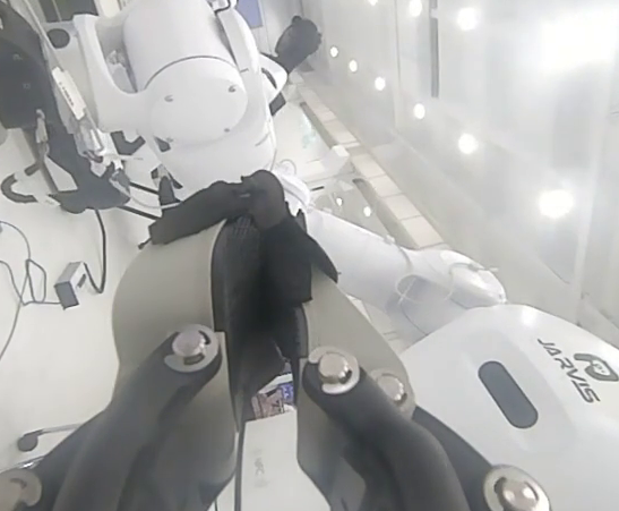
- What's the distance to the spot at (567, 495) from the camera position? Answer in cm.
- approximately 38.4 centimeters
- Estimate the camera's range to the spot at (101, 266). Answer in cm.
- approximately 284.4 centimeters
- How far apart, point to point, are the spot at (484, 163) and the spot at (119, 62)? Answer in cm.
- approximately 600.1 centimeters
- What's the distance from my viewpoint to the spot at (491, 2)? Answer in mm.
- approximately 5171 millimeters
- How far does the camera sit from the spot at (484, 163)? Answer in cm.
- approximately 590.3 centimeters
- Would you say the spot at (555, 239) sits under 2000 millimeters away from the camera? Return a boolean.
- false
